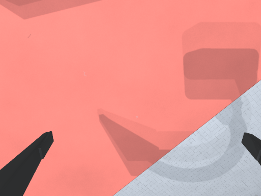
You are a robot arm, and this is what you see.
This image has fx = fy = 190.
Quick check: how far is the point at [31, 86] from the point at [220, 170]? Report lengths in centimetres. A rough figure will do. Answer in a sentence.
The Euclidean distance from the point at [31, 86] to the point at [220, 170] measures 133 cm.
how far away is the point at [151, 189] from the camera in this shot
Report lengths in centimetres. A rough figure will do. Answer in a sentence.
Looking through the camera, the point at [151, 189] is about 125 cm away.
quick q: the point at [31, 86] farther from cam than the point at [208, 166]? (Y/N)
N
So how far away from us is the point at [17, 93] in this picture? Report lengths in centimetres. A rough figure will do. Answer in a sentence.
The distance between the camera and the point at [17, 93] comes out to 15 cm.
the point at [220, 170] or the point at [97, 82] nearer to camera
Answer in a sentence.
Of the point at [220, 170] and the point at [97, 82], the one in front from the camera's view is the point at [97, 82].
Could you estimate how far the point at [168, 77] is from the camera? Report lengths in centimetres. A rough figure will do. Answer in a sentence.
The photo places the point at [168, 77] at a depth of 15 cm.
